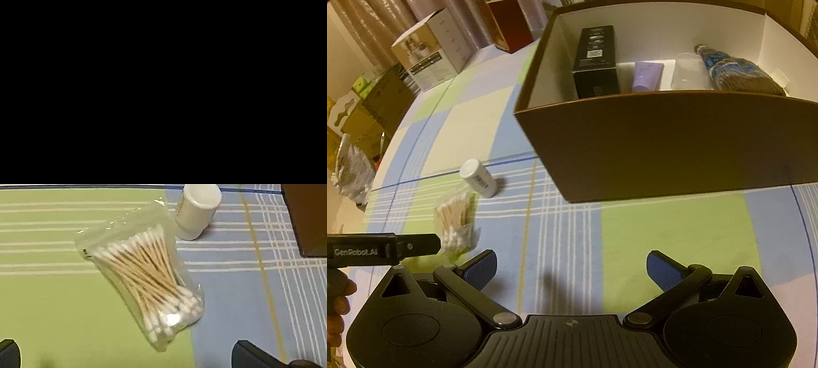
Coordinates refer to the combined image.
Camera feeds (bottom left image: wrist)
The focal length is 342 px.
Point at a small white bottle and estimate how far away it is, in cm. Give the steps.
Pixel: (197, 208)
Opposite edges: (179, 203), (213, 215)
Size in the image = √((213 − 179)² + (215 − 203)²) = 36 px
Actual size ≈ 2.5 cm
Depth = focal length × actual size / size in the image = 342 × 2.5 / 36 = 23.8 cm
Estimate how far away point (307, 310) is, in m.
0.247
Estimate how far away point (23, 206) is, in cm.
25.2
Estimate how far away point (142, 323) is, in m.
0.218
